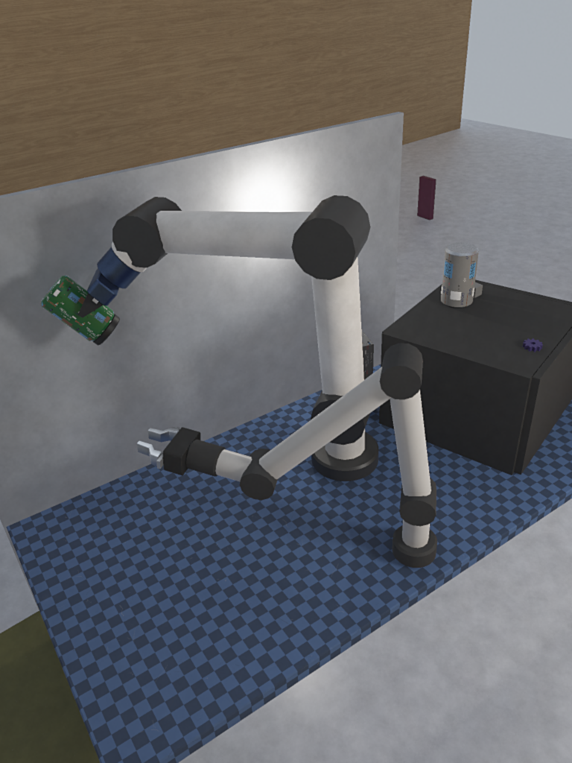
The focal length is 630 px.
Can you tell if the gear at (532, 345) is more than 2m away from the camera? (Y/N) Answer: N.
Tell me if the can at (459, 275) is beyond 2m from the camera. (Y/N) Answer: N.
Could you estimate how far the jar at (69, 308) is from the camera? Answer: Close to 1.24m.
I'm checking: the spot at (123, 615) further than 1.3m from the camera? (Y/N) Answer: N.
